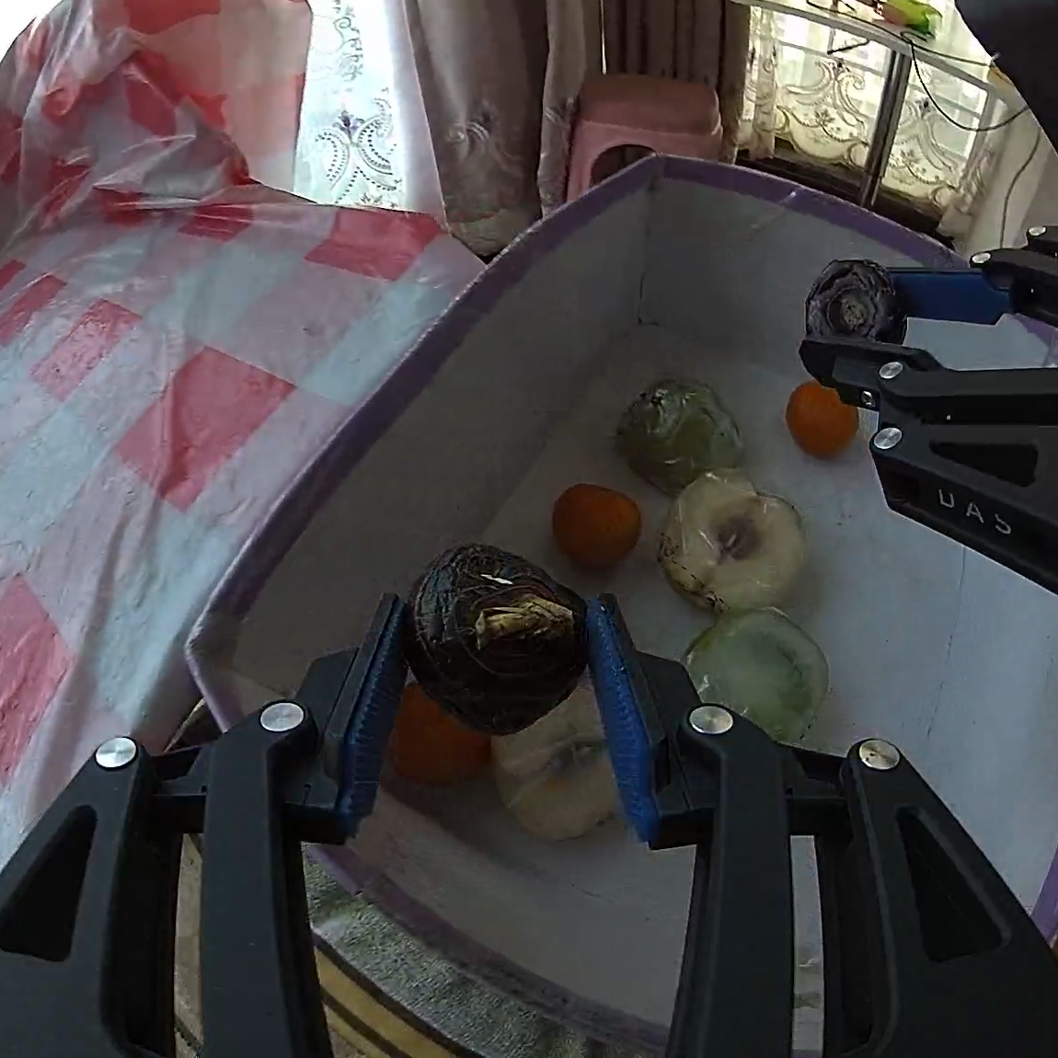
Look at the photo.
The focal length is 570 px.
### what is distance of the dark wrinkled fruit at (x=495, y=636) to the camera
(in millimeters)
105 millimeters.

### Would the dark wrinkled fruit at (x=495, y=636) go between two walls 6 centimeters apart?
Yes.

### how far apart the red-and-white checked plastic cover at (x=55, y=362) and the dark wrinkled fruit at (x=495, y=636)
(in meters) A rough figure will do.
0.25 meters.

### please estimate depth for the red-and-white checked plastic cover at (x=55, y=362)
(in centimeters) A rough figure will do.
21 centimeters.

